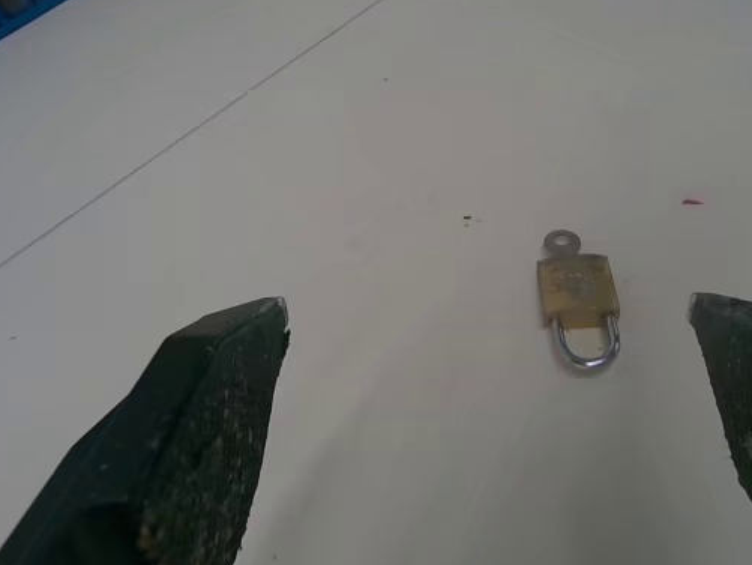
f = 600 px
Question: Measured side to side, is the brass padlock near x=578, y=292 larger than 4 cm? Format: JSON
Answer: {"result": false}

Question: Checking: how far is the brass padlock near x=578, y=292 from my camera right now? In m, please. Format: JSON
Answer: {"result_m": 0.184}

